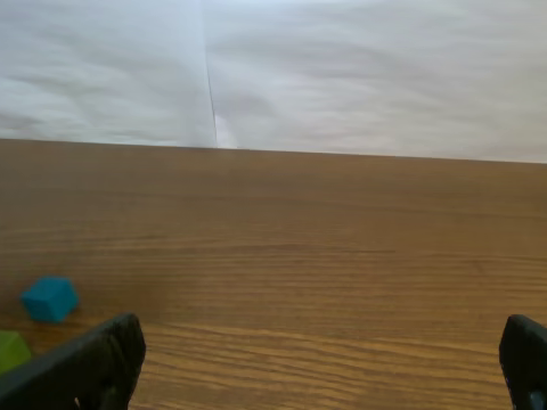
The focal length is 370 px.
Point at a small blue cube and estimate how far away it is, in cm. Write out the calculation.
Pixel: (50, 300)
Endpoints: (37, 283), (65, 317)
Size in pixels = sqrt((65 - 37)**2 + (317 - 283)**2) = 44 px
Physical size ~ 3.8 cm
Distance = focal length * physical size / size in pixels = 370 * 3.8 / 44 = 32.0 cm
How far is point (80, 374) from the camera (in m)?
0.075
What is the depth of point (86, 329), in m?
0.311
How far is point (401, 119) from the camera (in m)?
0.592
